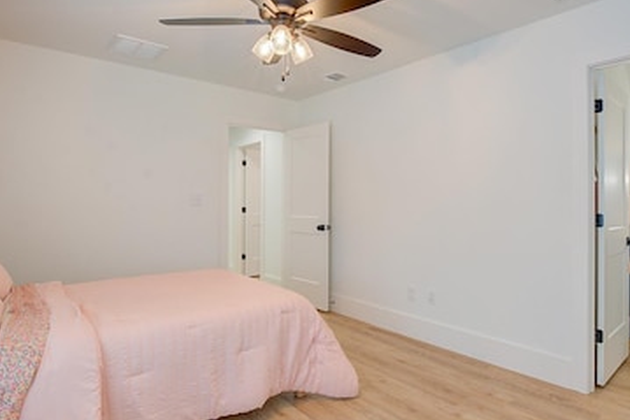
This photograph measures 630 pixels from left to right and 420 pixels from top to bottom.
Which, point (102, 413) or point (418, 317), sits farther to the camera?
point (418, 317)

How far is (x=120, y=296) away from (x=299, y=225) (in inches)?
94.9

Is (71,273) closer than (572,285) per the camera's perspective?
No

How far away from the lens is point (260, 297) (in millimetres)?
2502

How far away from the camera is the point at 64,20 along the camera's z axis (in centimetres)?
292

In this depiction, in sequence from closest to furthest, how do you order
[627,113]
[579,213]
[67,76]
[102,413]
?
[102,413]
[579,213]
[627,113]
[67,76]

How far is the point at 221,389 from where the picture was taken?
2160 mm

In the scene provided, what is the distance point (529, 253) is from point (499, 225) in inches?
11.4

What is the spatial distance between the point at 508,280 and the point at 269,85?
2.98m

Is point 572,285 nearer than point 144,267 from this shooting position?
Yes

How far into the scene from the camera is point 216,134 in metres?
4.30

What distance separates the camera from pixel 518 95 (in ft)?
9.35

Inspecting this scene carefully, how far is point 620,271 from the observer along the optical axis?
9.47 feet

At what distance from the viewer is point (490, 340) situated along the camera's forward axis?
3028 mm

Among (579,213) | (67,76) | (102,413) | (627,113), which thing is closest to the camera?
(102,413)

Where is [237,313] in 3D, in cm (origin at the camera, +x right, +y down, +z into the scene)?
(-41, 56, 226)

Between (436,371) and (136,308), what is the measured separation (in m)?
2.04

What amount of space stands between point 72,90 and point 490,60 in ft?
11.2

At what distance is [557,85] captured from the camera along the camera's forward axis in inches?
104

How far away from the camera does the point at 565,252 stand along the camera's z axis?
262 cm

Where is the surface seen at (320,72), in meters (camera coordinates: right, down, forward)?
(0.07, -1.31, 3.92)

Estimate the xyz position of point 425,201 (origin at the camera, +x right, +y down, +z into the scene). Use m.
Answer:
(0.98, -0.07, 3.52)

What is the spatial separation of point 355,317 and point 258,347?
2.13 metres
